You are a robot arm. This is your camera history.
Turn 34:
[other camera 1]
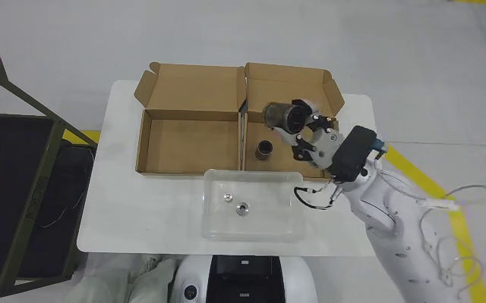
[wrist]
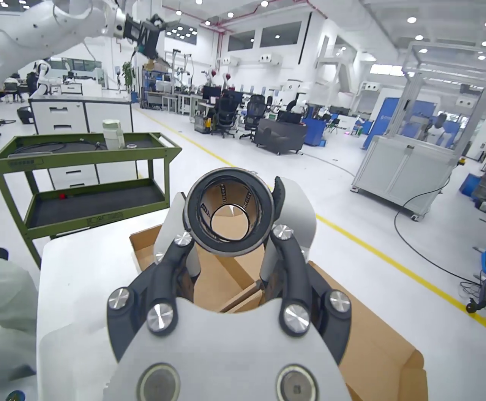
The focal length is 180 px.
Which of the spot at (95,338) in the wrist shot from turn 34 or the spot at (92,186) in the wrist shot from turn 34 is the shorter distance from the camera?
The spot at (95,338) in the wrist shot from turn 34
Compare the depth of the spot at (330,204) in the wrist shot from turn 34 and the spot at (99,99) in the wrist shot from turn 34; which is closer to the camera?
The spot at (99,99) in the wrist shot from turn 34
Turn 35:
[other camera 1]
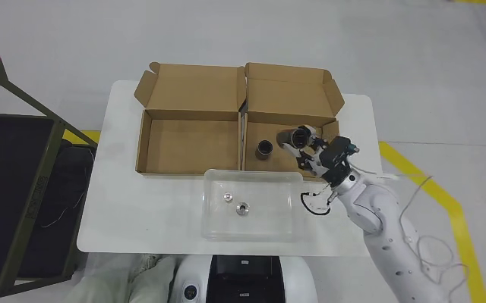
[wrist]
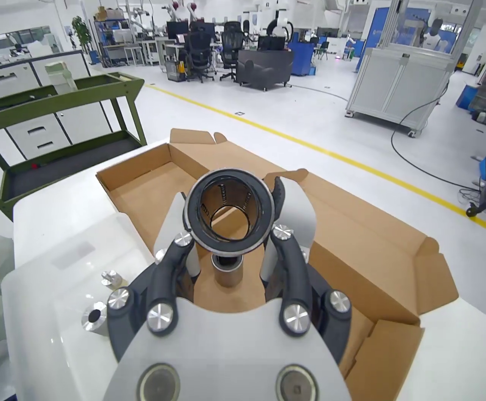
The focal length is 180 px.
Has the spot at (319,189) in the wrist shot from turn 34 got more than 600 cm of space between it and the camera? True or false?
False
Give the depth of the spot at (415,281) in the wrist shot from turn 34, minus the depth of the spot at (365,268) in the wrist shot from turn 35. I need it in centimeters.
102 cm
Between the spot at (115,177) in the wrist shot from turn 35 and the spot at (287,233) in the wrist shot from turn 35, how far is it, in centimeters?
55 cm
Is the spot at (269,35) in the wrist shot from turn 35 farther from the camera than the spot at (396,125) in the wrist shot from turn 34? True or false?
True
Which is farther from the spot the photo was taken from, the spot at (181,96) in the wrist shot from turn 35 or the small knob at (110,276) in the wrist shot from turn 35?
The spot at (181,96) in the wrist shot from turn 35
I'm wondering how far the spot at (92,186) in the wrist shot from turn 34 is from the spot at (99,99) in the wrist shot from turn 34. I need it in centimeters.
84 cm
